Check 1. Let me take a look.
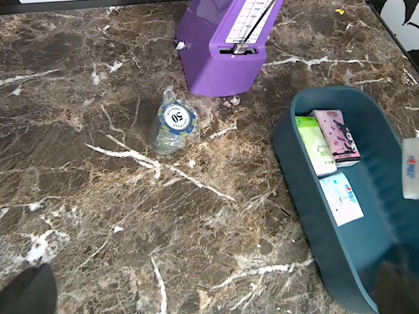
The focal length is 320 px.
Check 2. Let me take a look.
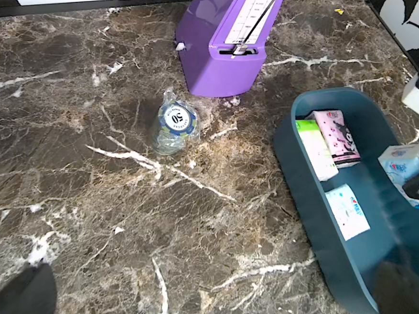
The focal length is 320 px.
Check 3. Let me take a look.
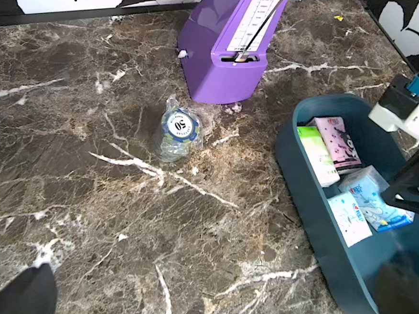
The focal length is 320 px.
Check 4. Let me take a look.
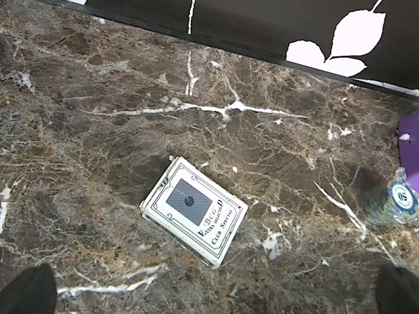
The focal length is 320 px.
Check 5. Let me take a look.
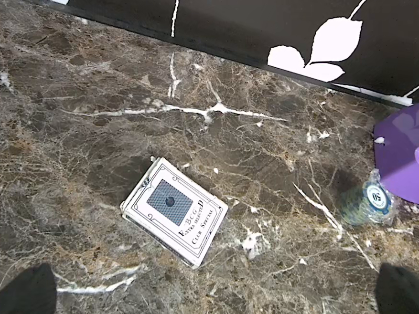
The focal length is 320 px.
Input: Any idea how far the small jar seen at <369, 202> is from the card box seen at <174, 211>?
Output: 8.8 in
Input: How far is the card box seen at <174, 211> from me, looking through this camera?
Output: 13.4 in
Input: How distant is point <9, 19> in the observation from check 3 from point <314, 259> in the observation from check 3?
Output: 17.4 in
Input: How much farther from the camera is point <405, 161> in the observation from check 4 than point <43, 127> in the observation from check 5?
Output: 3.7 in
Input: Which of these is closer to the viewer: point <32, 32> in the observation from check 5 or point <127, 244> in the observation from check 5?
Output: Point <127, 244> in the observation from check 5
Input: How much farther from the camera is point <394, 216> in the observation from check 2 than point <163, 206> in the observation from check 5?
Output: 3.8 in
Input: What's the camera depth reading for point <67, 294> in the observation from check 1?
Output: 11.5 in
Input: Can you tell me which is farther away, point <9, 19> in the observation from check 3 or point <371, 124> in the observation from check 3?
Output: Point <371, 124> in the observation from check 3
